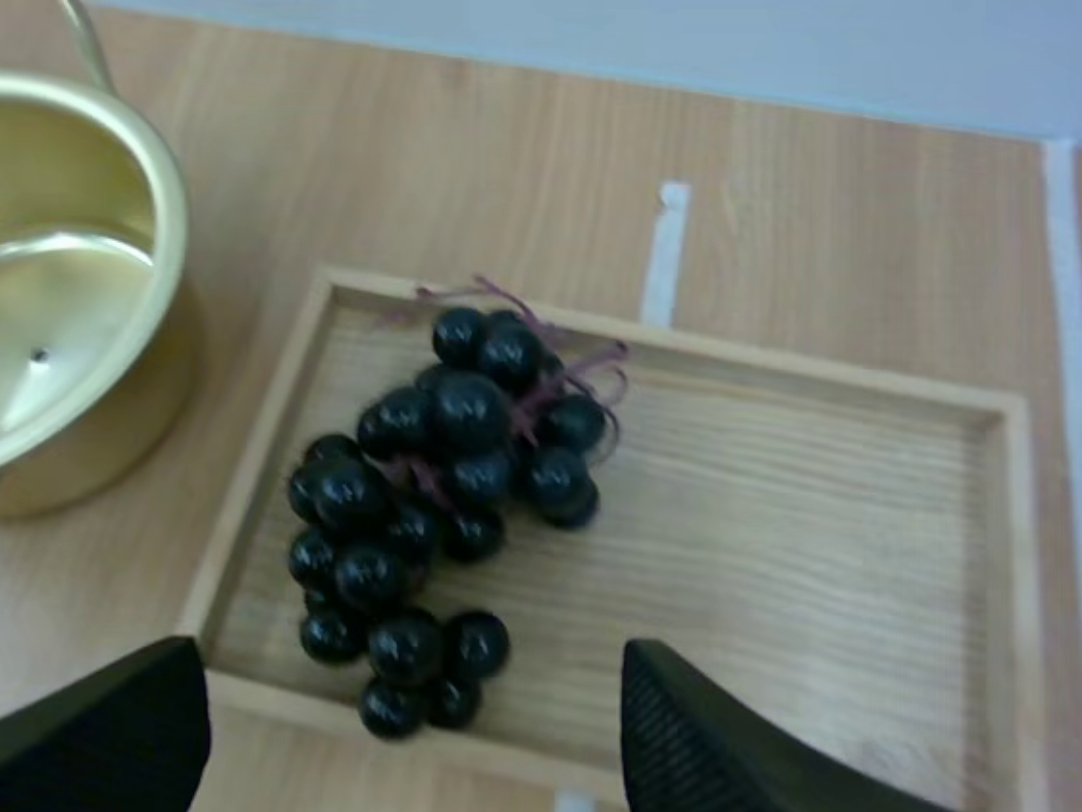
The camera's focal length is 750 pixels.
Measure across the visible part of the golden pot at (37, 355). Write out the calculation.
Real size ≈ 14.9 cm
Edge pixels: (36, 76), (36, 510)
Size in the image = 510 − 76 = 434 px
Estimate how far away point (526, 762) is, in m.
0.22
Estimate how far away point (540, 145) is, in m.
0.33
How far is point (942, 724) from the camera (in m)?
0.23
